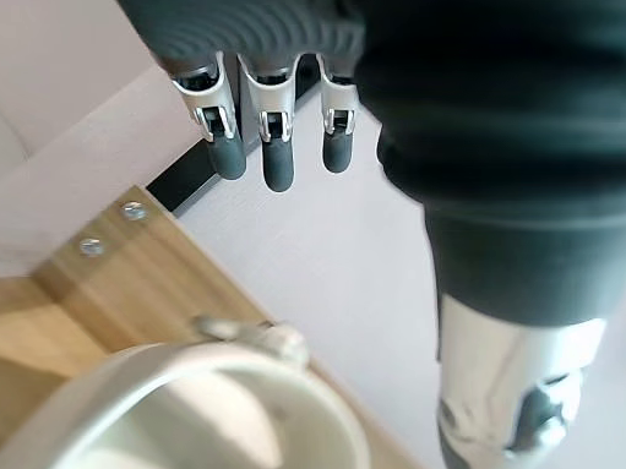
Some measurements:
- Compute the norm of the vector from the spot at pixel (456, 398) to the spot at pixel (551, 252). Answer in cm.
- 2.8 centimetres
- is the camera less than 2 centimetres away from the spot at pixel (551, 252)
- no
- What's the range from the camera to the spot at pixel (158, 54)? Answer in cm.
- 8.2 centimetres
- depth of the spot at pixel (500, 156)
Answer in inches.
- 2.0 inches
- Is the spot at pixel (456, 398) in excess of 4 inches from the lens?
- no
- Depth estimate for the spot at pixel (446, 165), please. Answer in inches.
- 2.2 inches
